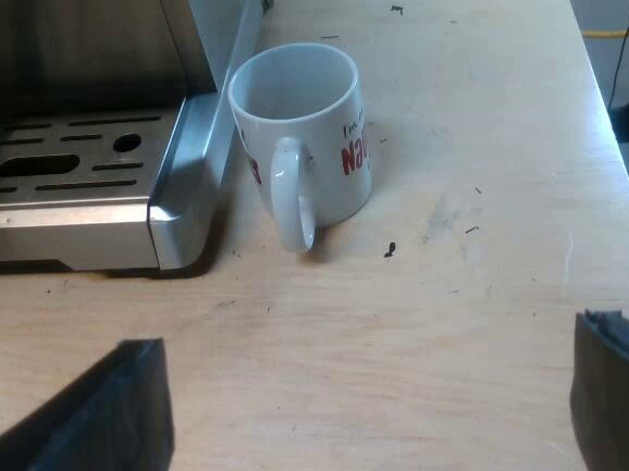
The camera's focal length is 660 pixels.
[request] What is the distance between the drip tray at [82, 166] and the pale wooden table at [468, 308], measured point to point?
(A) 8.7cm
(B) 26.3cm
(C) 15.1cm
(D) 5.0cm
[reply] (B)
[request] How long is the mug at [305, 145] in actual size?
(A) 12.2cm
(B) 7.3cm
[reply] (A)
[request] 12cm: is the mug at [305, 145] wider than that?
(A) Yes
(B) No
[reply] (B)
